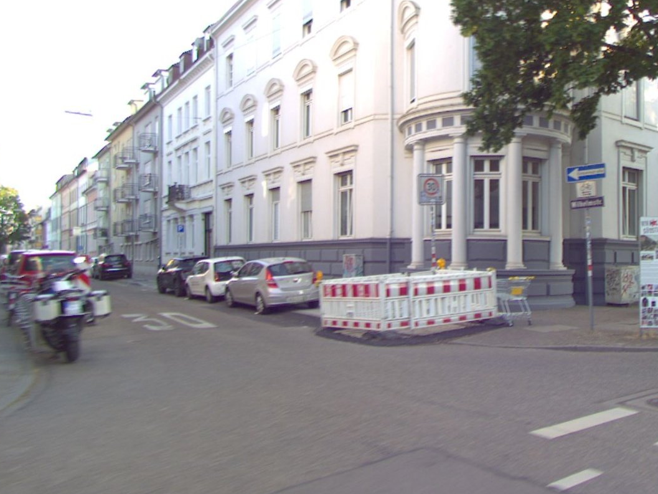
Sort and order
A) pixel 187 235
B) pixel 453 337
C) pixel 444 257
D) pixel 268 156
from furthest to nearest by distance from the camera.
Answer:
pixel 187 235 → pixel 268 156 → pixel 444 257 → pixel 453 337

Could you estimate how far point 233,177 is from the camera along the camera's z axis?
3100 cm

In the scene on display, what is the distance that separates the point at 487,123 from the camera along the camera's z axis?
38.7 feet

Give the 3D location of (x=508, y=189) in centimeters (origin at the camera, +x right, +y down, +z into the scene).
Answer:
(482, -150, 1613)

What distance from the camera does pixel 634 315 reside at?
14068mm

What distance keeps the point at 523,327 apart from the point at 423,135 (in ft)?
22.4

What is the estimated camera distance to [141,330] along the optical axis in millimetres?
13669

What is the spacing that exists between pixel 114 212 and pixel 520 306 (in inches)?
2013

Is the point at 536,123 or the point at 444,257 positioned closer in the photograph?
the point at 444,257

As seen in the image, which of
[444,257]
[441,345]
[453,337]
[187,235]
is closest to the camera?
[441,345]

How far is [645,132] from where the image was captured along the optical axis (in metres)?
19.0

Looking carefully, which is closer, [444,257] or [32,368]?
[32,368]

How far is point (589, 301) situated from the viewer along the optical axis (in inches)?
685

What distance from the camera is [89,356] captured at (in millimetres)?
10246

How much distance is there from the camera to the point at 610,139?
17778mm

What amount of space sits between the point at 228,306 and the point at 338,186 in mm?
5503

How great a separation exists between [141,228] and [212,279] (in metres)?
25.0

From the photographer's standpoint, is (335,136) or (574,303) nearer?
(574,303)

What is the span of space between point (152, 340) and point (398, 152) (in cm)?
1002

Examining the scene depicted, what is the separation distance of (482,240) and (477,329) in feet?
14.7

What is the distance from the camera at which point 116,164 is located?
53520 mm

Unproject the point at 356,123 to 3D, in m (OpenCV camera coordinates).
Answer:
(0.92, -3.91, 20.37)

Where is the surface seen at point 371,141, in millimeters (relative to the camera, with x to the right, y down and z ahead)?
(1378, -3225, 19507)
